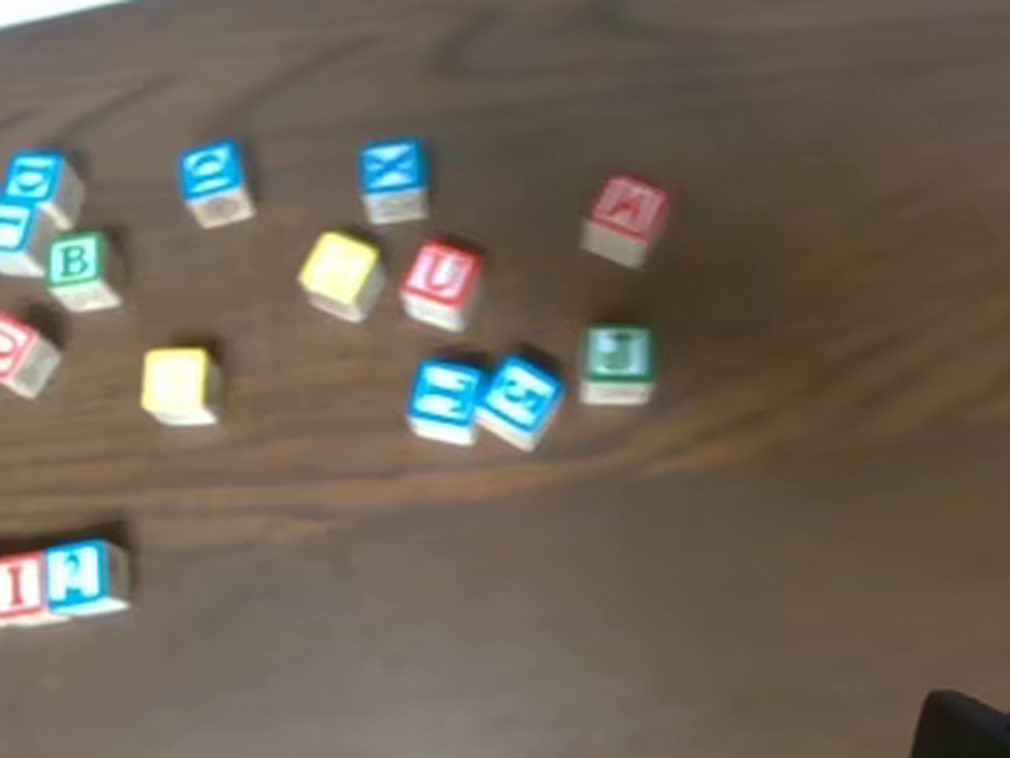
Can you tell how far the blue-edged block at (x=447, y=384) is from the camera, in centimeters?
45 centimeters
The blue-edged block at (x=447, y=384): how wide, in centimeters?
3 centimeters
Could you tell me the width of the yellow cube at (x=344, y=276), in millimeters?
39 millimeters
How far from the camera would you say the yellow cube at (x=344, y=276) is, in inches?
18 inches
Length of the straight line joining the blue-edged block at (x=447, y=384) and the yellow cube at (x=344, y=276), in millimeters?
79 millimeters
